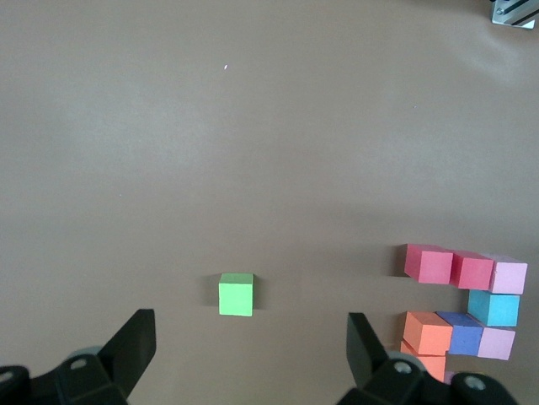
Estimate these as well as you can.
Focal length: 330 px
1. how far ahead of the gripper tips is the cube located at column 234, row 284 along its axis
Give it in inches. A rough figure will do. Digits only.
16
2. How far does the cube located at column 234, row 284 sit to either side of the jaws? Give it in inches. A rough figure will do. Digits only. Use signs: + is right.
-2
